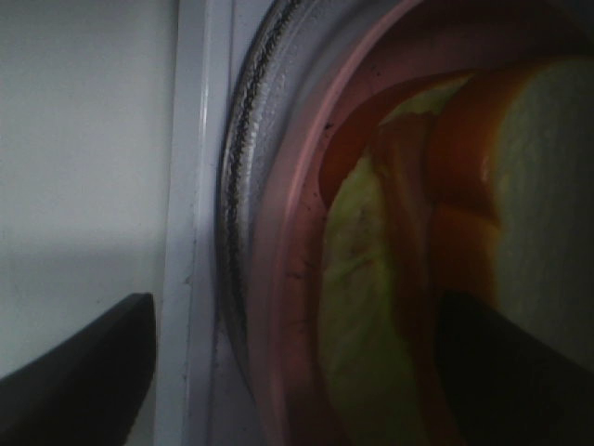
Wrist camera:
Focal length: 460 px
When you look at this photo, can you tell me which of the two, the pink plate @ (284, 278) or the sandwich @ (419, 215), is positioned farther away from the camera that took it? sandwich
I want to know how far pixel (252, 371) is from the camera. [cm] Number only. 12.4
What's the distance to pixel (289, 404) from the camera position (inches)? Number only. 4.5
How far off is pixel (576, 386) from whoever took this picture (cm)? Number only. 7.5
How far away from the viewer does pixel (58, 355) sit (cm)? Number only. 8.5
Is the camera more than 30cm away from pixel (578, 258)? no
